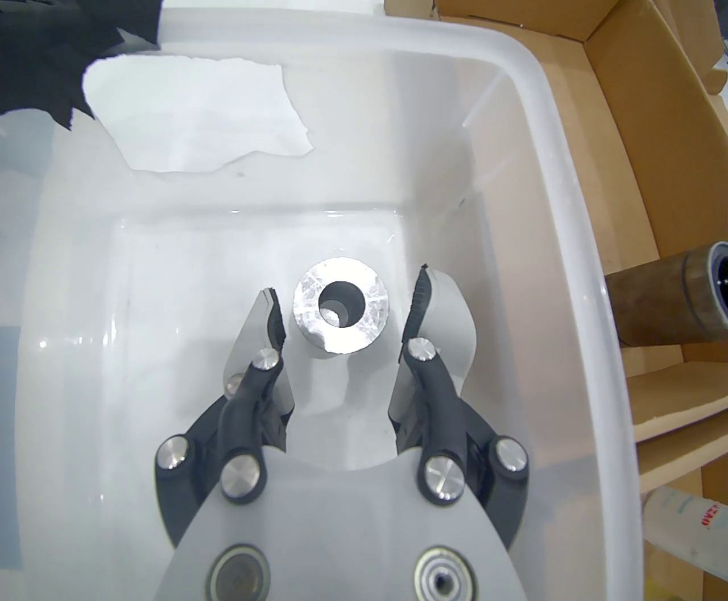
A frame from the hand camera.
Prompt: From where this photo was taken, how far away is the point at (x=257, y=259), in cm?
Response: Approximately 15.8 centimetres

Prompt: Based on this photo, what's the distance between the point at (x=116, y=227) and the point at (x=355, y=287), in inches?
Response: Approximately 5.7 inches

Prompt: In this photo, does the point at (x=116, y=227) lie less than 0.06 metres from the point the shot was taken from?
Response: Nope

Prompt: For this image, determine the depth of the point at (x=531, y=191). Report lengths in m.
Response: Approximately 0.081 metres

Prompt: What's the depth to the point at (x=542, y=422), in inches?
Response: Approximately 3.2 inches

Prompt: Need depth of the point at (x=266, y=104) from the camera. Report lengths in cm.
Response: Approximately 9.5 centimetres

